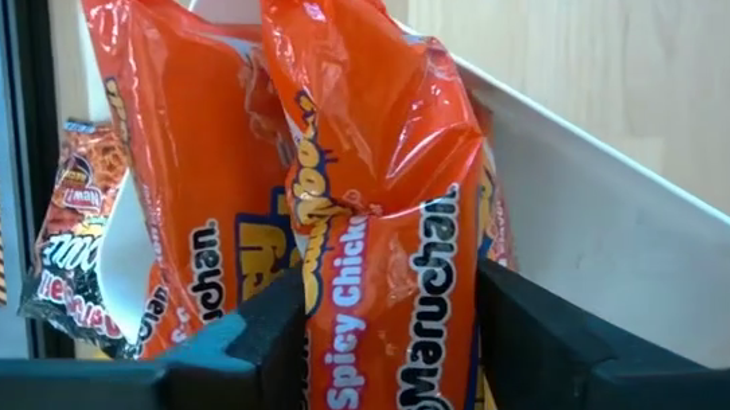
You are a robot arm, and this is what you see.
Operator: Range to the crinkly red-orange plastic Maruchan packet @ [375, 205], in m? Leave out the unit.
Robot: 0.087
Operator: The point at [367, 145] is how far from the camera, in m? Leave out the unit.
Robot: 0.086
Operator: For this image, is the point at [499, 300] less than 0.2 m away from the camera?
Robot: Yes
